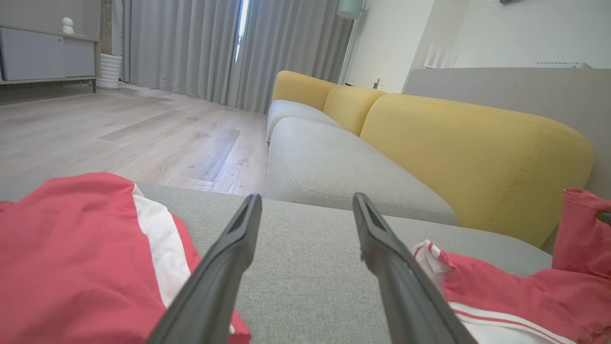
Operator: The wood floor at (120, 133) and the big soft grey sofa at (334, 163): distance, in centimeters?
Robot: 149.7 cm
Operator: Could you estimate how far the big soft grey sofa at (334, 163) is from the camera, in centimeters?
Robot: 75.0 cm or so.
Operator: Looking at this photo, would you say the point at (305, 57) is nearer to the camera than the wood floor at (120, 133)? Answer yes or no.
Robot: No.
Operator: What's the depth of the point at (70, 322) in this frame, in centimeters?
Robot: About 12.7 cm from the camera.
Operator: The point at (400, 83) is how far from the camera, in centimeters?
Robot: Around 183.2 cm.
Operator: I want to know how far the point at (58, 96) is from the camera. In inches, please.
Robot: It's 72.1 in away.
